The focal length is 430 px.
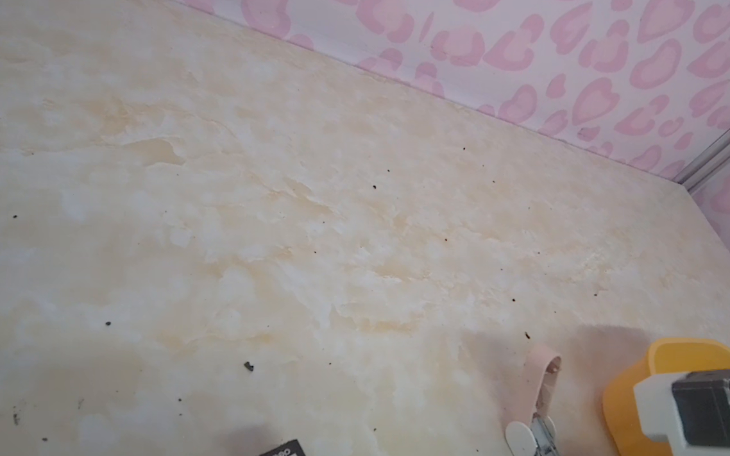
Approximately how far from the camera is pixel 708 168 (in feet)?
2.55

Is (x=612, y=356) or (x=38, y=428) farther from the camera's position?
(x=612, y=356)

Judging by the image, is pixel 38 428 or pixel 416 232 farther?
pixel 416 232

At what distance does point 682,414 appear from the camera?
8.11 inches

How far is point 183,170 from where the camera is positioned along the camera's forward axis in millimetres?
353

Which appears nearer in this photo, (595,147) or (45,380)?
(45,380)

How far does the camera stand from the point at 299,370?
28.1cm

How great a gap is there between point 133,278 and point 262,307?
82 millimetres

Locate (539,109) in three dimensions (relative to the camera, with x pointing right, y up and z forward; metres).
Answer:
(0.272, 0.168, 0.685)

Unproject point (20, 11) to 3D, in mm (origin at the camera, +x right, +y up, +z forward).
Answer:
(-287, 167, 395)

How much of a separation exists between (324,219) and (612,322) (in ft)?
1.07

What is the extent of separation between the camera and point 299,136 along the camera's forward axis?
1.429 ft

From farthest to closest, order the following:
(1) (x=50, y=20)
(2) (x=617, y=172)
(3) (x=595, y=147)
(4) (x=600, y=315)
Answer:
(3) (x=595, y=147) > (2) (x=617, y=172) > (4) (x=600, y=315) > (1) (x=50, y=20)

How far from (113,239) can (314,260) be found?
0.14 metres

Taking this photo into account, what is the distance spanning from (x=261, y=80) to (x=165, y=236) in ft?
0.72

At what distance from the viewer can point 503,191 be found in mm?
525

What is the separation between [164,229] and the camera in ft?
1.02

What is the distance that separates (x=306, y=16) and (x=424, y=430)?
468 millimetres

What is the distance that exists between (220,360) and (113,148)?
0.18 metres

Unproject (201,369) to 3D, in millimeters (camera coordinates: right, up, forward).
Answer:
(-99, -81, 259)

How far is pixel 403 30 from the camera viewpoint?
57.9 centimetres

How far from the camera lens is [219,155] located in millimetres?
378

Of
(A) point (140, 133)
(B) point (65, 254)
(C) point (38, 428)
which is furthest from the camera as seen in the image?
(A) point (140, 133)
